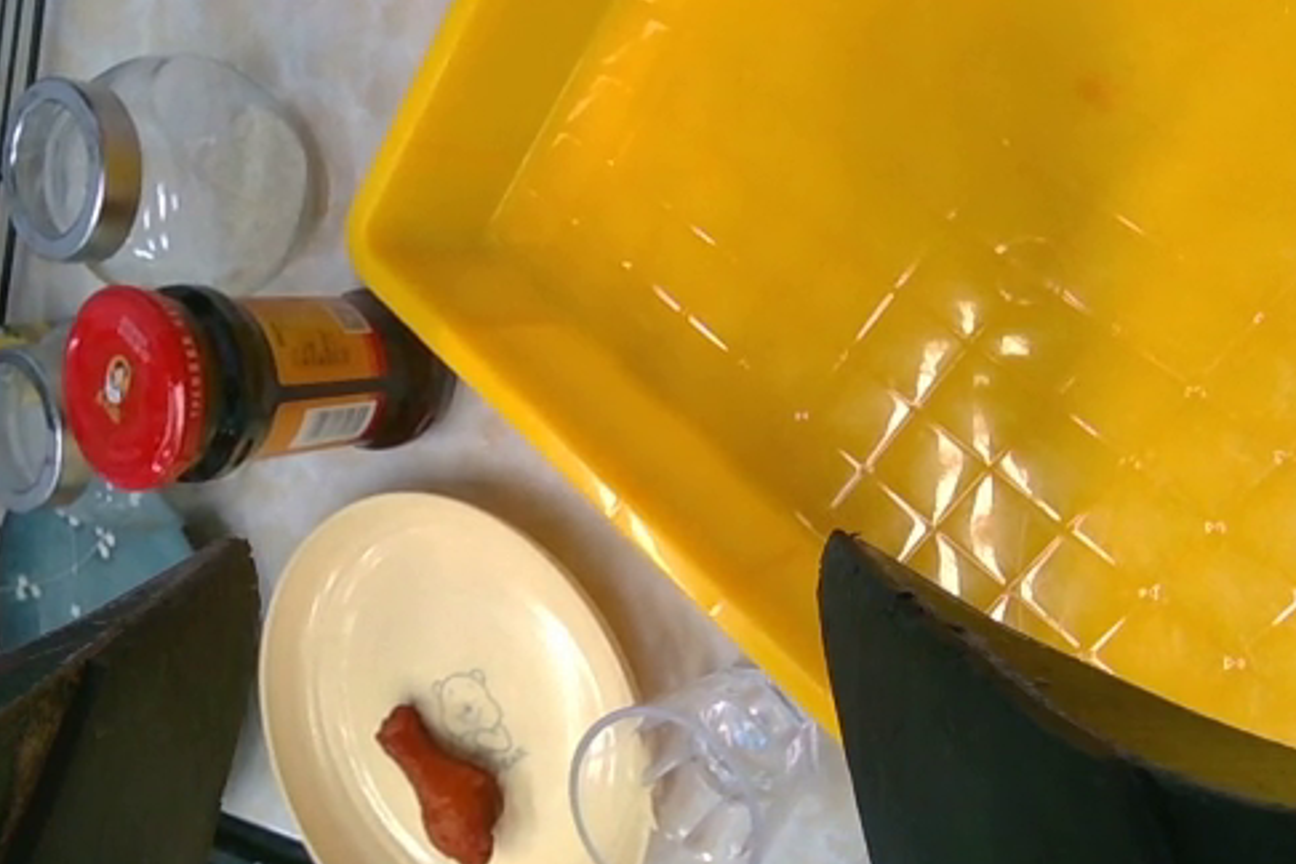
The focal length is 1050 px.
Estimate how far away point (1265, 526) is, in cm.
27.8
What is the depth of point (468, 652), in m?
0.429
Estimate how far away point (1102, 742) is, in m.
0.079
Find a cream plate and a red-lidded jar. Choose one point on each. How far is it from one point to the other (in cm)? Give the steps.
Cream plate: at (417, 601), depth ≈ 43.8 cm
Red-lidded jar: at (190, 382), depth ≈ 31.7 cm
Difference in the image plane ≈ 10.2 cm
Depth difference = 43.8 − 31.7 = 12.1 cm
Distance = √(difference in the image plane² + depth difference²) = √(10.2² + 12.1²) = 15.8 cm
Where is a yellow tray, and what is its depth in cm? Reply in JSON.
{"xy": [897, 156], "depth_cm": 32.2}
